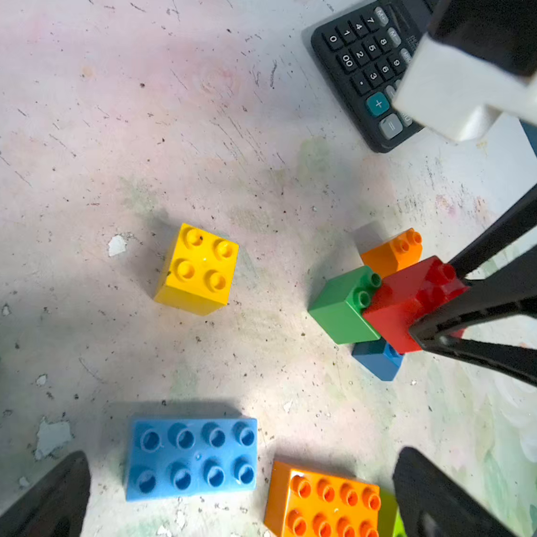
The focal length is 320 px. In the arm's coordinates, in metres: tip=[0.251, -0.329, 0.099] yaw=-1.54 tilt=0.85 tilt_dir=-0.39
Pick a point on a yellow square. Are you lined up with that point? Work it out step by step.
Yellow square: at (197, 274)
Going straight down, the gripper lands at: (186, 425)
Offset right in the image ~ -0.003 m
Offset up in the image ~ 0.062 m
Image right, in the arm's axes = (cos(yaw), sin(yaw)) = (cos(-1.54), sin(-1.54)) = (0.031, -1.000)
Image up, in the arm's axes = (-sin(yaw), cos(yaw)) = (1.000, 0.031)
Move = offset right * image right + offset up * image up = -0.003 * (0.031, -1.000) + 0.062 * (1.000, 0.031) = (0.062, 0.005) m
New position = tip + move = (0.251, -0.329) + (0.062, 0.005) = (0.313, -0.324) m
Distance to move = sqrt(0.062**2 + 0.005**2) = 0.062 m
Lined up (within 0.02 m)? 0.062 >= 0.02, so no
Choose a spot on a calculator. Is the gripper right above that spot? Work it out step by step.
Calculator: at (365, 45)
Going straight down, the gripper lands at: (186, 425)
Offset right in the image ~ 0.148 m
Offset up in the image ~ 0.283 m
Image right, in the arm's axes = (cos(yaw), sin(yaw)) = (cos(-1.54), sin(-1.54)) = (0.031, -1.000)
Image up, in the arm's axes = (-sin(yaw), cos(yaw)) = (1.000, 0.031)
Move = offset right * image right + offset up * image up = 0.148 * (0.031, -1.000) + 0.283 * (1.000, 0.031) = (0.288, -0.139) m
New position = tip + move = (0.251, -0.329) + (0.288, -0.139) = (0.539, -0.468) m
Distance to move = sqrt(0.288**2 + (-0.139)**2) = 0.320 m
Lined up (within 0.02 m)? 0.320 >= 0.02, so no
